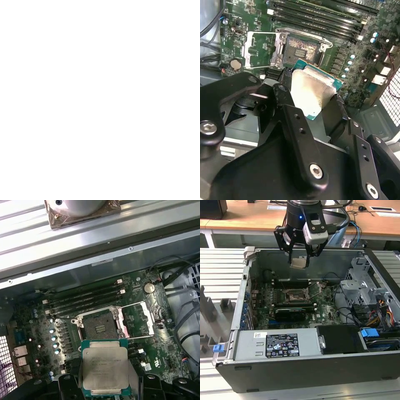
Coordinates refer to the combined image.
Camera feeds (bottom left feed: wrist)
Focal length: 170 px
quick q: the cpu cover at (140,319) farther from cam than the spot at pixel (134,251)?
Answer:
yes
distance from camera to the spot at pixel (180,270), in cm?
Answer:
Depth: 33.8 centimeters.
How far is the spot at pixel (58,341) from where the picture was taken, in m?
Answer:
Maybe 0.319 meters.
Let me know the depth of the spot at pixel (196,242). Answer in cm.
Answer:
I'd estimate 25.0 centimeters.
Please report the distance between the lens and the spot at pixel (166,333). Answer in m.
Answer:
Its depth is about 0.323 meters.
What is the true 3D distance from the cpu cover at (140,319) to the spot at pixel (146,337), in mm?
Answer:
I get 37 millimeters.
